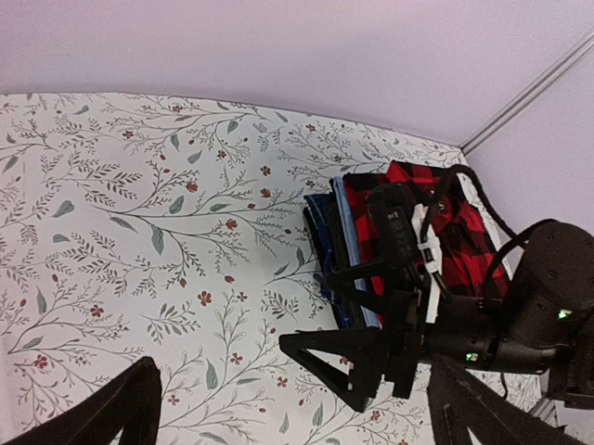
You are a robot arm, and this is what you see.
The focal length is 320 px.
<question>Align with the cloth at (469, 250): left or right?</question>
<answer>right</answer>
<question>the depth at the cloth at (469, 250)? Use centimetres. Digits only.</question>
<answer>37.8</answer>
